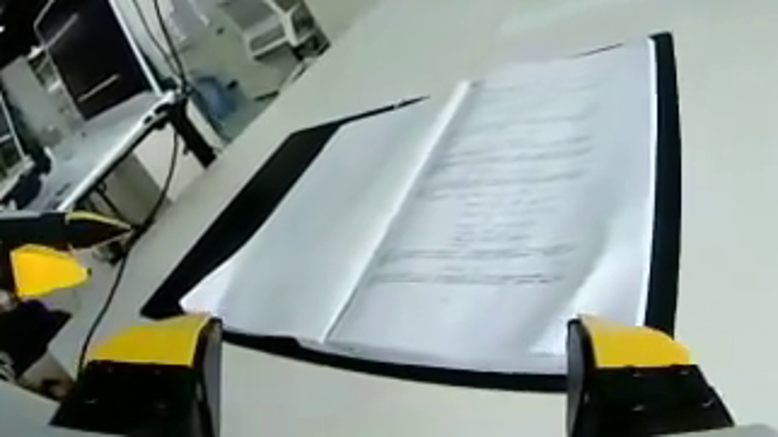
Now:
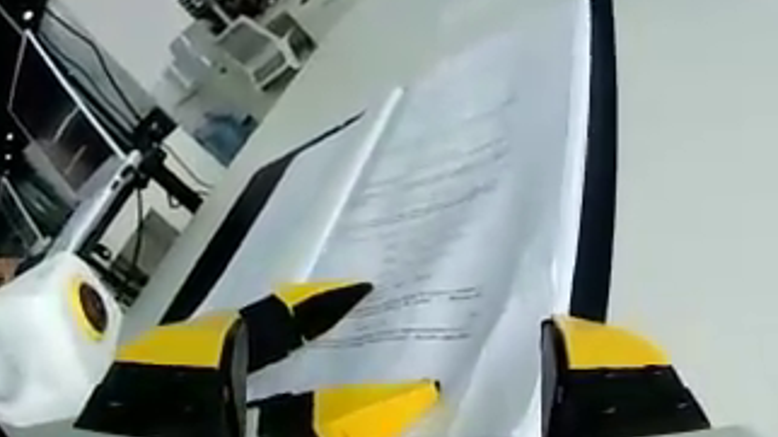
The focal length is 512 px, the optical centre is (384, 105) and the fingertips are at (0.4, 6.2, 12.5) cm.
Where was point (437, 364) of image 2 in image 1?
[527, 302]
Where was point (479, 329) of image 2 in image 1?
[571, 278]
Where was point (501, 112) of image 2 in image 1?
[583, 116]
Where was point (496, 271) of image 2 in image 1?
[586, 237]
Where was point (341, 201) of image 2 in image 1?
[418, 165]
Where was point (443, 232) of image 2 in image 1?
[529, 202]
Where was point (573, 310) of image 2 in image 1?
[649, 296]
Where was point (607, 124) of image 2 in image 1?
[672, 149]
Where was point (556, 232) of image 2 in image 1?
[641, 221]
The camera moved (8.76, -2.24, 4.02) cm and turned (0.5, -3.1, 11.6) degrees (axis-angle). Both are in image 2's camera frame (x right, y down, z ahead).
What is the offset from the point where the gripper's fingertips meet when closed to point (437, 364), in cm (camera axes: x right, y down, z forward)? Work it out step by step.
Same point in image 1: (527, 302)
Lens distortion: too large to triangulate
Depth by eye ≈ 18.1 cm
Right of the camera ≈ 2.1 cm
Down from the camera ≈ 10.1 cm
Offset = (right, down, depth) − fingertips = (2.1, 10.1, 18.1) − (0.4, 6.2, 12.5) = (1.7, 3.9, 5.6) cm
Would the fingertips close on that exact spot? no
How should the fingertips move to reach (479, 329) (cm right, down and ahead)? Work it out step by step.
Same point in image 1: (571, 278)
Lens distortion: too large to triangulate
Depth by eye ≈ 18.1 cm
Right of the camera ≈ 3.7 cm
Down from the camera ≈ 8.6 cm
Offset = (right, down, depth) − fingertips = (3.7, 8.6, 18.1) − (0.4, 6.2, 12.5) = (3.3, 2.4, 5.6) cm
Would the fingertips close on that exact spot? no
